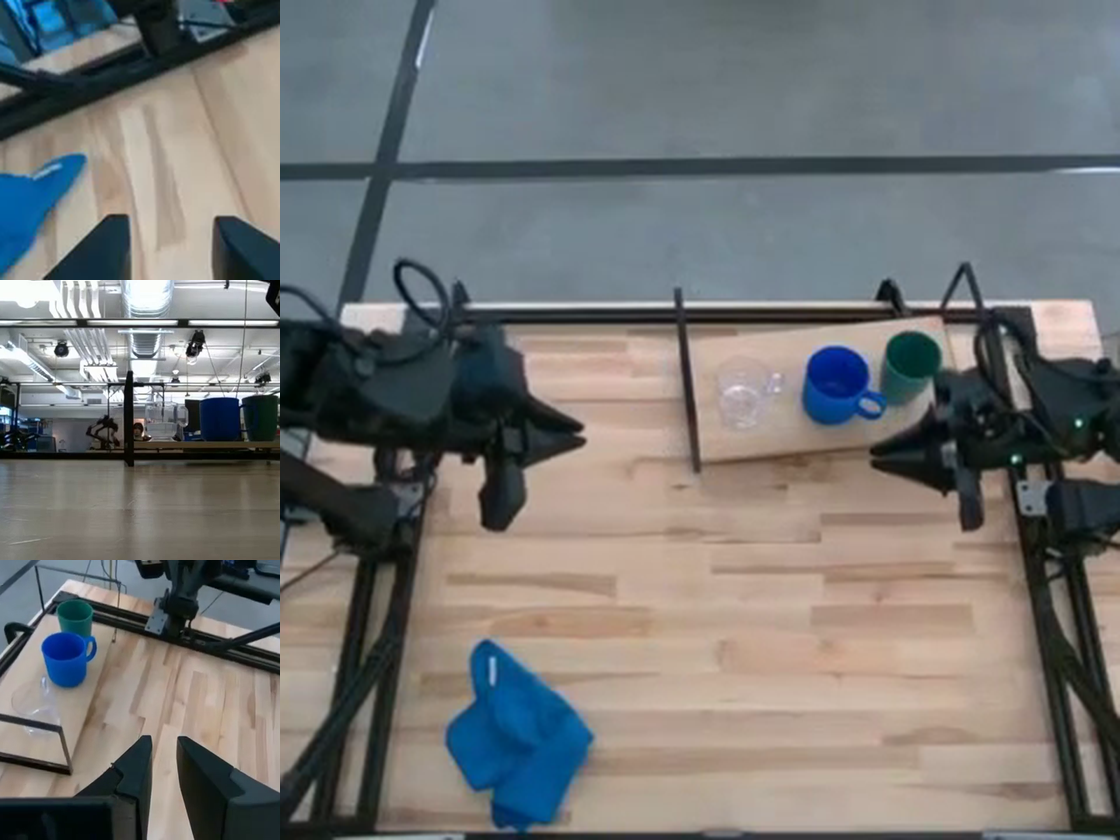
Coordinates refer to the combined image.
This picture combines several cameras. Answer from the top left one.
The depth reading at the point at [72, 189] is 65.0 cm.
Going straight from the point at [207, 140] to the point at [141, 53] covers 20.6 cm.
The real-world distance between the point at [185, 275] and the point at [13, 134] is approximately 37.0 cm.
